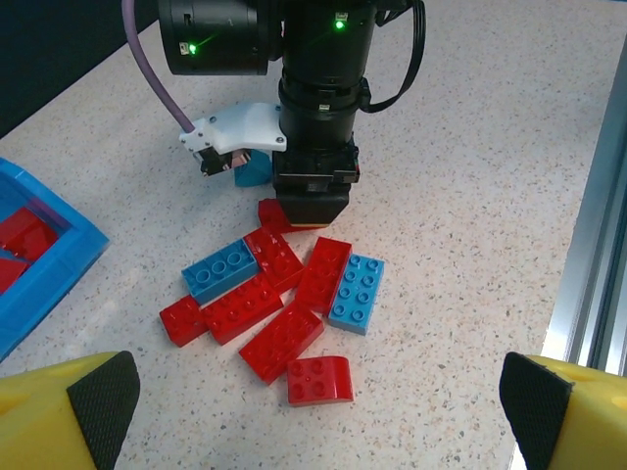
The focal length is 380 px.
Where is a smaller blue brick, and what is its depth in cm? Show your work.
Location: (212, 276)
Opposite edges: (189, 289), (252, 255)
Size in the image = √((252 − 189)² + (289 − 255)²) = 72 px
Physical size ≈ 6.4 cm
Distance = focal length × physical size / size in the image = 380 × 6.4 / 72 = 33.8 cm
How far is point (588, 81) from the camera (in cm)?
45.4
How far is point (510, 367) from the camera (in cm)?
8.9
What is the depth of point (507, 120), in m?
0.434
